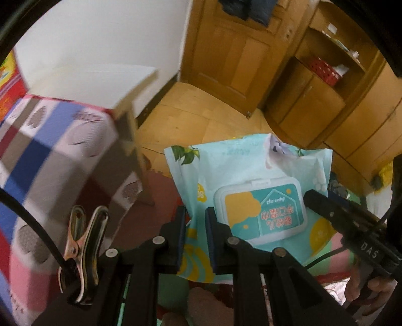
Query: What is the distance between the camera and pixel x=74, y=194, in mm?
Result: Around 137 mm.
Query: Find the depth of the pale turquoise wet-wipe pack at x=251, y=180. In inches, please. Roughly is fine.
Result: Around 6 in.
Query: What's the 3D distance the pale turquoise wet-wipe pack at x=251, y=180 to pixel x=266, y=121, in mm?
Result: Around 1525 mm.
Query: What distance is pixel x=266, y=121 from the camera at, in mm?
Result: Around 1409 mm.
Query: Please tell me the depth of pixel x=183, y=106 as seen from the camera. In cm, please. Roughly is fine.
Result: Around 129 cm.
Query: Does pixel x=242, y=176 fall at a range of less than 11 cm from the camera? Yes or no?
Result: No.
